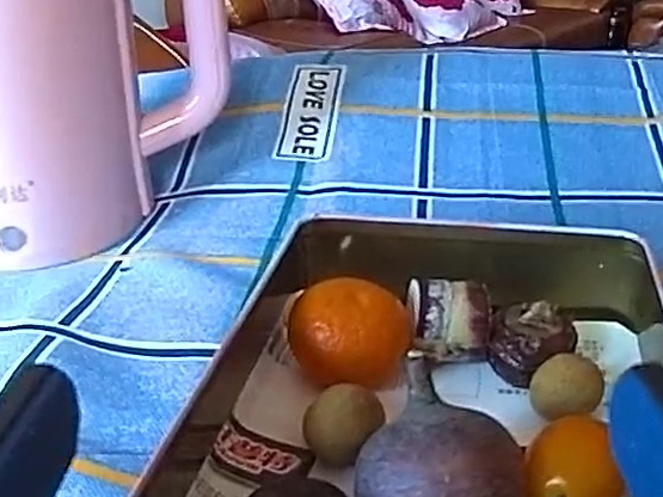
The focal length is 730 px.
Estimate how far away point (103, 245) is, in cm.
38.8
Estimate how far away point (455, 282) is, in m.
0.287
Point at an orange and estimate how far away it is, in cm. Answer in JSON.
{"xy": [350, 329], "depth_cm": 26.2}
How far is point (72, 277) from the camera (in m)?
0.354
